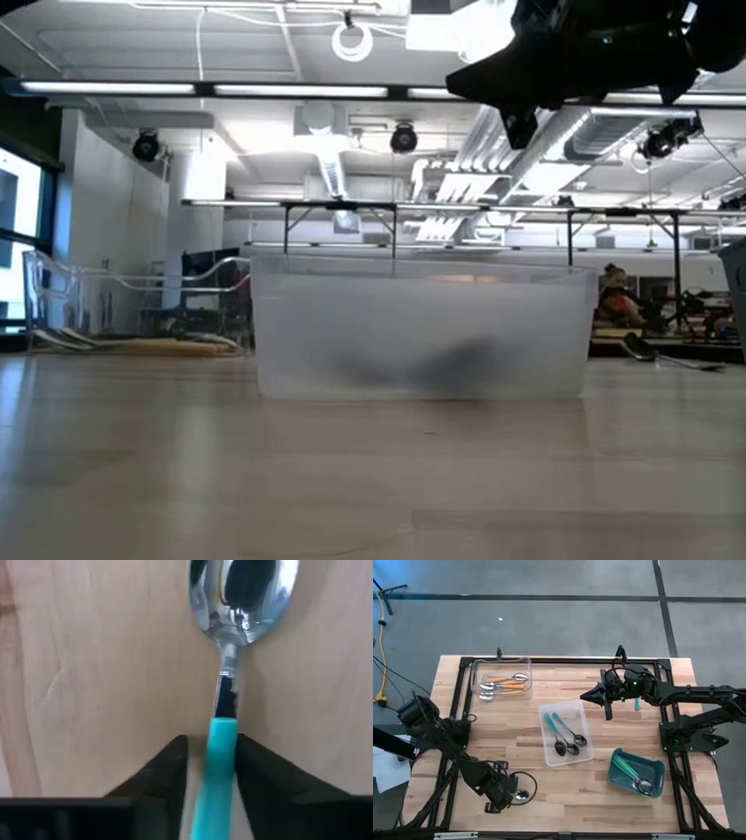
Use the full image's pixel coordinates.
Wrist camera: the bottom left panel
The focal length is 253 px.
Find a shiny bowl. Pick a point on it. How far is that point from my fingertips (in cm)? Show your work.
Where the fingertips would meet: at (212, 746), depth ≈ 11.0 cm
Shiny bowl: at (244, 595), depth ≈ 8.8 cm
Ahead = object depth - fingertip depth = 8.8 - 11.0 = -2.2 cm
Right of the fingertips ≈ 0.9 cm
Down from the fingertips ≈ -5.6 cm
Straight-line distance = sqrt(ahead^2 + right^2 + down^2) = sqrt((-2.2)^2 + 0.9^2 + (-5.6)^2) = 6.1 cm
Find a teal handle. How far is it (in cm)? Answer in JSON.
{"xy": [221, 754], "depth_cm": 9.3}
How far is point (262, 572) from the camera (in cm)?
8.6
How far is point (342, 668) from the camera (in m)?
0.11
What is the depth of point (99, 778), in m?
0.11
